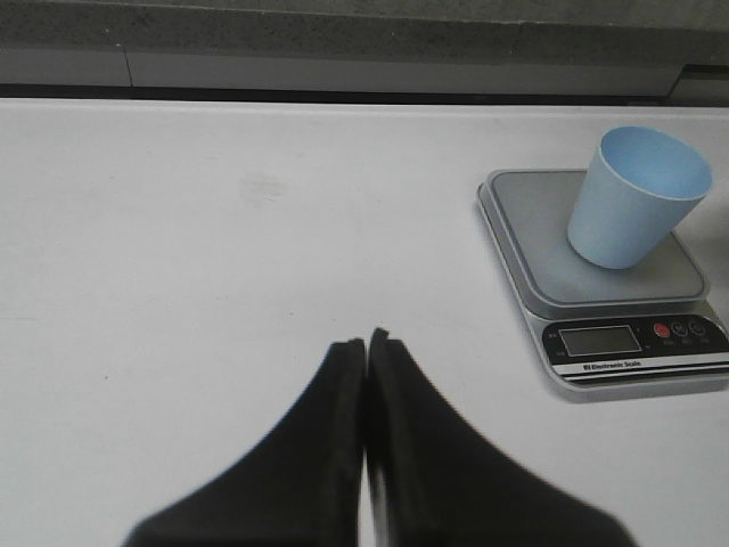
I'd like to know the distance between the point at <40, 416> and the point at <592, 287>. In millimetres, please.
Just about 368 millimetres.
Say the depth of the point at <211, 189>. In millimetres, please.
Maybe 480 millimetres.
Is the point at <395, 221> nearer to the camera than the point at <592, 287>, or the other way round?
It's the point at <592, 287>.
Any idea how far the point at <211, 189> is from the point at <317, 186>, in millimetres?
Approximately 91 millimetres.
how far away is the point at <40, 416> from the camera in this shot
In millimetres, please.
Depth: 333 millimetres.
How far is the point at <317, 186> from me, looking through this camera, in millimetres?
Estimated at 498 millimetres.
